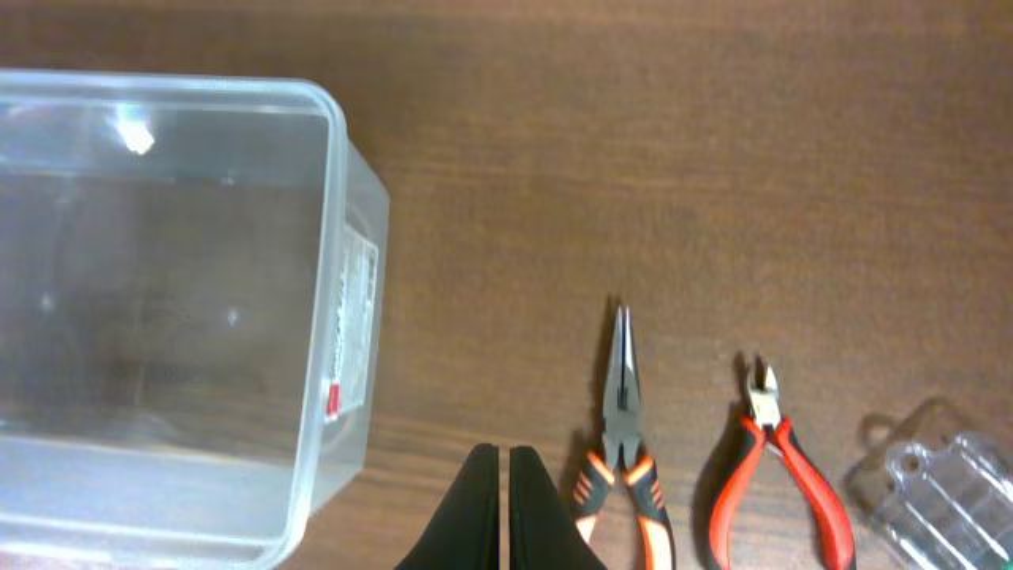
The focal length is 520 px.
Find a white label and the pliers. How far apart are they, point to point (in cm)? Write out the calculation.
White label: pixel (356, 282), depth ≈ 23.4 cm
Pliers: pixel (765, 421), depth ≈ 25.5 cm
Offset in the image plane ≈ 20.9 cm
Depth offset = 25.5 - 23.4 = 2.1 cm
Distance = sqrt(offset in the image plane^2 + depth offset^2) = sqrt(20.9^2 + 2.1^2) = 21.0 cm
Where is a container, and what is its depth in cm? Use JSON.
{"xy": [195, 197], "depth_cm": 30.7}
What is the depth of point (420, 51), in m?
0.306
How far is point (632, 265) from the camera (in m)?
0.280
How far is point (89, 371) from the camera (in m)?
0.300
